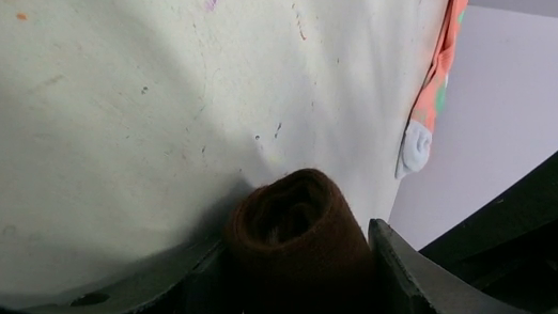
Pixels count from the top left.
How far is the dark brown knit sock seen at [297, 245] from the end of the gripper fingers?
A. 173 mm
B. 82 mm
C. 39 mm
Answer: C. 39 mm
